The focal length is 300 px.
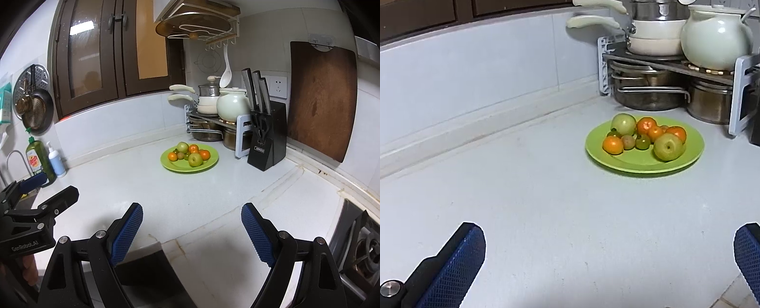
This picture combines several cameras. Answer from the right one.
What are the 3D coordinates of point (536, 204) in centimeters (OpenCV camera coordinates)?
(-5.1, 7.6, 45.4)

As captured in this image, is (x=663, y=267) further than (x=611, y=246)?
No

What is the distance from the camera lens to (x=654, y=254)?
0.341 metres

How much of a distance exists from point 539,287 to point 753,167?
407 mm

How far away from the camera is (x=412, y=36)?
22.56 inches

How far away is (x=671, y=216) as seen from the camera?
394mm

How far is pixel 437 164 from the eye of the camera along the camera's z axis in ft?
1.932

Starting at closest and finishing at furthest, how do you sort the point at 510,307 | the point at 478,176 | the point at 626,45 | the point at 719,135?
1. the point at 510,307
2. the point at 478,176
3. the point at 719,135
4. the point at 626,45

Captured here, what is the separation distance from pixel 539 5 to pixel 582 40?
15.2cm

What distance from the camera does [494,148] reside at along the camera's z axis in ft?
2.057

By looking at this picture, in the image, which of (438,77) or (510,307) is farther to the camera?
(438,77)

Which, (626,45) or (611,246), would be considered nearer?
(611,246)

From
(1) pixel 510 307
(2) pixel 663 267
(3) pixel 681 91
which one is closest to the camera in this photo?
(1) pixel 510 307

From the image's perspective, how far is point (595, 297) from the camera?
11.88 inches

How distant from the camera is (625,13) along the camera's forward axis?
669 millimetres

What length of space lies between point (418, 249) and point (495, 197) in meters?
0.154

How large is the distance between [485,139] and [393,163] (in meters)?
0.222

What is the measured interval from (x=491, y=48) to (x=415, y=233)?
0.419 m

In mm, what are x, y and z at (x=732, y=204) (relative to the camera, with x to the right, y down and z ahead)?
(235, 77, 394)

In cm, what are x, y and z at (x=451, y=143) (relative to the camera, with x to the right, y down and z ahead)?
(-26.5, -2.2, 64.0)

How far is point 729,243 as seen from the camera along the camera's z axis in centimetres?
33.3

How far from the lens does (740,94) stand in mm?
503

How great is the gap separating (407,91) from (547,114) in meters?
0.350
